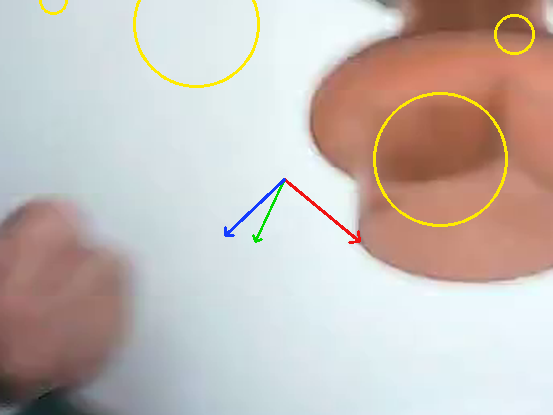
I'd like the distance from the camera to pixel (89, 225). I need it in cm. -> roughly 20.8 cm
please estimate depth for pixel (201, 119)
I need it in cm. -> roughly 19.5 cm
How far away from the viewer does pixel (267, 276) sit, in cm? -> roughly 21.4 cm
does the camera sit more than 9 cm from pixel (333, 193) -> yes
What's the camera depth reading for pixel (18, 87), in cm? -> roughly 19.2 cm
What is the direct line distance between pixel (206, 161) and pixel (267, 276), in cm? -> roughly 3.9 cm
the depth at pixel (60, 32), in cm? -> roughly 18.6 cm
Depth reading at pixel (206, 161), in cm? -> roughly 20.0 cm
